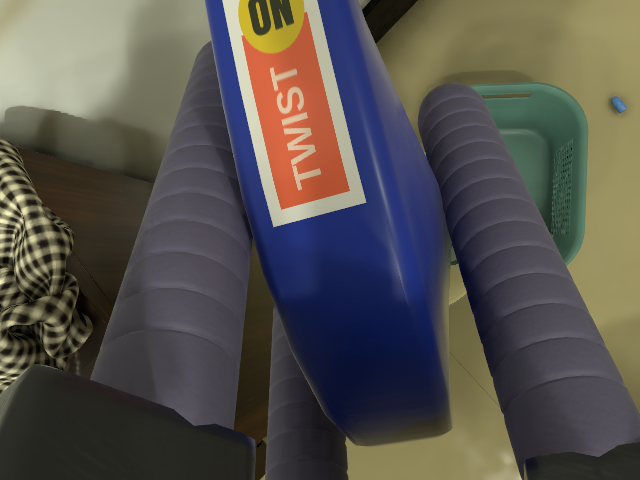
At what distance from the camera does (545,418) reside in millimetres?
64

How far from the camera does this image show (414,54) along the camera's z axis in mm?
684

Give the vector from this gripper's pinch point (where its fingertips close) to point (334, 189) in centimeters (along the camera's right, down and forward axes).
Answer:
(0.0, 2.2, -6.9)

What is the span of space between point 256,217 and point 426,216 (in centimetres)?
2.9

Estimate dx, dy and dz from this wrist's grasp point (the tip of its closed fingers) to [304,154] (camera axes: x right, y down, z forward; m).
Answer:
(-0.005, 0.018, -0.068)

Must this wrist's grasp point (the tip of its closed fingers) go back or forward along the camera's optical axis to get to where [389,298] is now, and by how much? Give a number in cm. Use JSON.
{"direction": "back", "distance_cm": 6.7}

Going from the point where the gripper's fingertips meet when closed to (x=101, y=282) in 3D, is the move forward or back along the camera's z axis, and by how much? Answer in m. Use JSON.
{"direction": "forward", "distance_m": 0.212}

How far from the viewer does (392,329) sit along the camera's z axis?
72 millimetres

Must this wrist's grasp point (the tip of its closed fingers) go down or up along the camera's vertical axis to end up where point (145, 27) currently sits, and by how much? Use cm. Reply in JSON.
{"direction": "up", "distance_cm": 14.4}

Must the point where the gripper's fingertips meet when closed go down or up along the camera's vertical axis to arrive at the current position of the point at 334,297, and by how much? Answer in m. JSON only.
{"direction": "down", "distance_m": 0.037}

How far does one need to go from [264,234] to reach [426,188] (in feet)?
0.11

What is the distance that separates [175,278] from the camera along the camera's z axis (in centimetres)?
6.2

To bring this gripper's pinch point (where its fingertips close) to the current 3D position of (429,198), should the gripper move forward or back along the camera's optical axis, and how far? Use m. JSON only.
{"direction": "back", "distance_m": 0.047}

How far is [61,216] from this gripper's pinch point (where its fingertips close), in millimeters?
304

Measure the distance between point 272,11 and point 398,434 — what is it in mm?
70

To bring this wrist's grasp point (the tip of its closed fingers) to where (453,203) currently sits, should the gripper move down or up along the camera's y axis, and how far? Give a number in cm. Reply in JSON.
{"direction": "down", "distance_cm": 2.2}

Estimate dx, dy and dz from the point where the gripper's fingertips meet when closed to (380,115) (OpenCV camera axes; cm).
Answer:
(0.6, 1.2, -6.7)

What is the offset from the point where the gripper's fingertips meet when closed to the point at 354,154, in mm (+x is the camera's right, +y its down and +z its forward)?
(2, 18, -70)

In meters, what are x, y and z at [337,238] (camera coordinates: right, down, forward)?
(0.002, 0.000, 0.070)

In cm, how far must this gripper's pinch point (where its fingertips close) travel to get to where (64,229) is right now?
23.6
